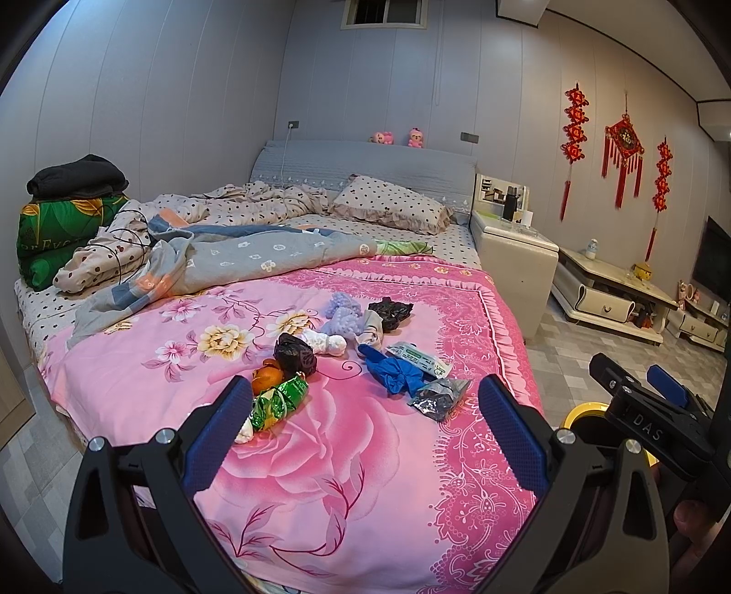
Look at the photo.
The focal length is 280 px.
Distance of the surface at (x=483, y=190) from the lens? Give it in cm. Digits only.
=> 201.3
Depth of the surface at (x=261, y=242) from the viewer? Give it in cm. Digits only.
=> 92.6
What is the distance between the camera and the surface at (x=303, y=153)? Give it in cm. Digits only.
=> 229.0
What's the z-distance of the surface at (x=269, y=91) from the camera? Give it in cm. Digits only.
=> 216.2
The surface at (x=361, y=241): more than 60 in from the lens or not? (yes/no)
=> No
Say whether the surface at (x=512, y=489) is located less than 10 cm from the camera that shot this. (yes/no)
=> No
